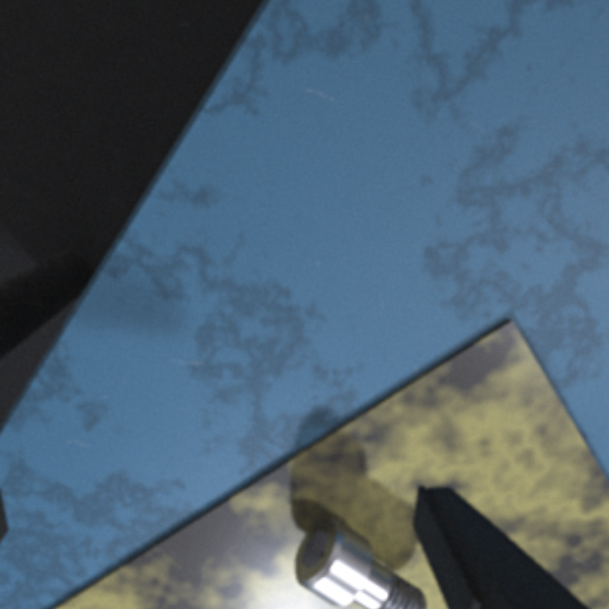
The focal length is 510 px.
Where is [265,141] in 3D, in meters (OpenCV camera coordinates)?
(-0.014, -0.054, 0.179)

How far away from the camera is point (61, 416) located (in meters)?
0.200

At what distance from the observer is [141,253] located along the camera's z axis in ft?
0.609

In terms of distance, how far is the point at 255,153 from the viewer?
180 millimetres

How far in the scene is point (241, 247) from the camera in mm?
188

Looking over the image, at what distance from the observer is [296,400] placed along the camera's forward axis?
0.679ft

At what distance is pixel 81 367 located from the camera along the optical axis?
0.195m

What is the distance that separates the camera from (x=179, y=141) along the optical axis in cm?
17.8

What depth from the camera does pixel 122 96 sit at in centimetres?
94.3

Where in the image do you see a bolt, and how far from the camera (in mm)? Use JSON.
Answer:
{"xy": [355, 576], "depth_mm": 196}
